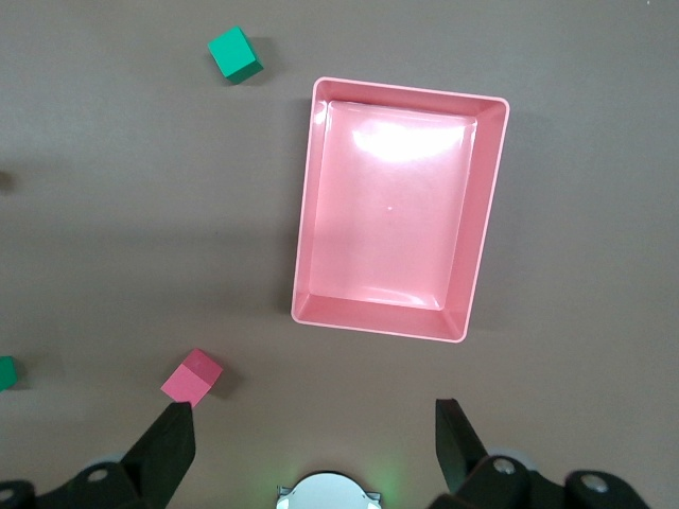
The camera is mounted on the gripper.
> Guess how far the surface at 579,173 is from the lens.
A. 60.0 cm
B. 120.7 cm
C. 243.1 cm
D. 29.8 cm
A.
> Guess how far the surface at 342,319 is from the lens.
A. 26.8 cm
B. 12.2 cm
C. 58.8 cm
C.
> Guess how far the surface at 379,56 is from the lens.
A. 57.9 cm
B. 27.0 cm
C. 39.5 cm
A.
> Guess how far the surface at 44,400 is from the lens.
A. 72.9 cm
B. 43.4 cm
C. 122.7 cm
A.
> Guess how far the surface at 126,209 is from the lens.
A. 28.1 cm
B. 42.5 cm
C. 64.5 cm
C.
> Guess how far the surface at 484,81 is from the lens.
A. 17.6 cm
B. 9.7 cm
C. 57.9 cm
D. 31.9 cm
C.
